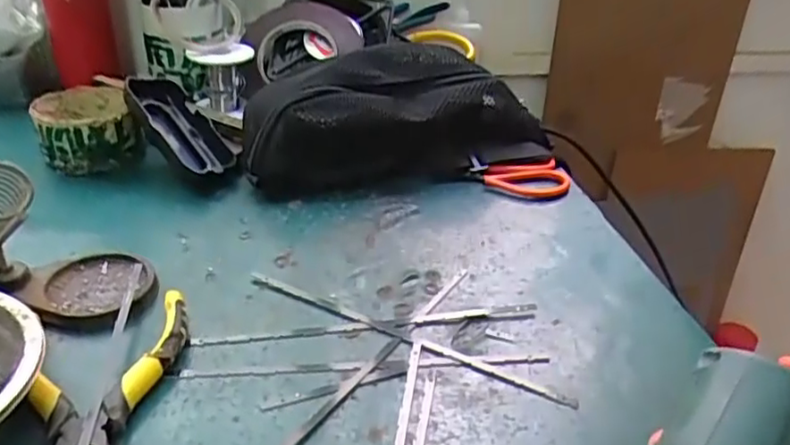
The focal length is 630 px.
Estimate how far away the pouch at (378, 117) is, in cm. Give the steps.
Edge pixels: (244, 165), (537, 119)
True span ≈ 25.1 cm
Apparent span = √((537 − 244)² + (165 − 119)²) = 297 px
Distance = focal length × true span / apparent span = 630 × 25.1 / 297 = 53.2 cm
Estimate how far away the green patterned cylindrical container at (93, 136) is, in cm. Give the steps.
Edge pixels: (36, 130), (141, 130)
True span ≈ 8.8 cm
Apparent span = 141 − 36 = 105 px
Distance = focal length × true span / apparent span = 630 × 8.8 / 105 = 52.8 cm
